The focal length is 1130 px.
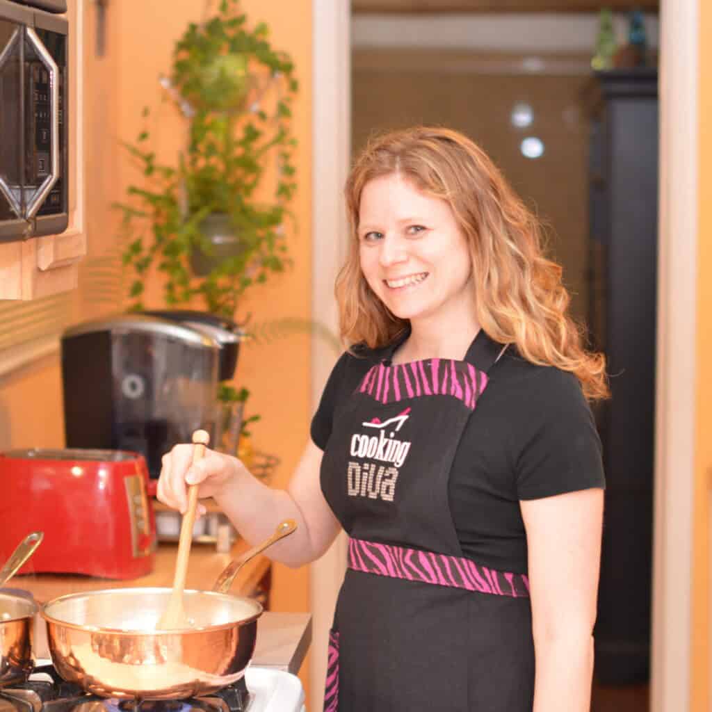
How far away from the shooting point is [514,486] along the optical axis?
4.62 feet

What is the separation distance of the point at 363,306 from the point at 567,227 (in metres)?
3.32

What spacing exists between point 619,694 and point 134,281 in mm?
2283

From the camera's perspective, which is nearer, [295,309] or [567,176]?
[295,309]

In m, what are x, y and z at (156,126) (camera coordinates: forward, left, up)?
(3.06, 0.54, 0.62)

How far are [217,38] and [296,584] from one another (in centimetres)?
148

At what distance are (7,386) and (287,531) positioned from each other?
95 centimetres

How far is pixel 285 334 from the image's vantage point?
120 inches

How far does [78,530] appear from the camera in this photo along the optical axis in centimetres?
192

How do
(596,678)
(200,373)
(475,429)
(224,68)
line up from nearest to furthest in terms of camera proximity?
(475,429), (200,373), (224,68), (596,678)

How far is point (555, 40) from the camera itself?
15.5 feet

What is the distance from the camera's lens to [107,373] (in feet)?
7.34

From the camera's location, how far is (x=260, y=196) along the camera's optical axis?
3061 mm

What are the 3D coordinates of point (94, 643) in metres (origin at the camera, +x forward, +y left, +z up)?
(1.18, 0.27, -0.30)

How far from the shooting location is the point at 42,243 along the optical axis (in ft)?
5.20

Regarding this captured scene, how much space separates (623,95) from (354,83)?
4.42ft

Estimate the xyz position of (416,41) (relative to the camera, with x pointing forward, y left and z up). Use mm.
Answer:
(4770, -256, 1323)

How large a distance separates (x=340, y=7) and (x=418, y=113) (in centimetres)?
183

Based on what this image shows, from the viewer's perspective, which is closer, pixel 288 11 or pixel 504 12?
pixel 288 11

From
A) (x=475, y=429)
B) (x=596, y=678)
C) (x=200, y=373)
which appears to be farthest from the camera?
(x=596, y=678)

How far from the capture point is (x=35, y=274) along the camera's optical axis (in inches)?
62.1

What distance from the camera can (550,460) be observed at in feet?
4.48

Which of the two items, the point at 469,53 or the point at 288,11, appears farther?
the point at 469,53
